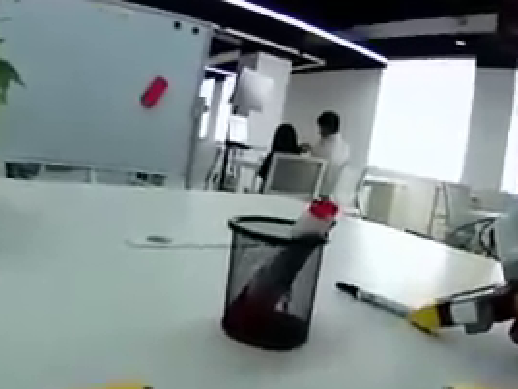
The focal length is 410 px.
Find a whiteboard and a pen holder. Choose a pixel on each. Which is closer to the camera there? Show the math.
Whiteboard: pixel (87, 55), depth ≈ 119.1 cm
Pen holder: pixel (271, 277), depth ≈ 32.7 cm
Depths: 32.7 < 119.1
Answer: pen holder
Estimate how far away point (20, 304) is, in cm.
31.0
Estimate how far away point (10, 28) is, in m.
1.005
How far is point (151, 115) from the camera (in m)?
1.372
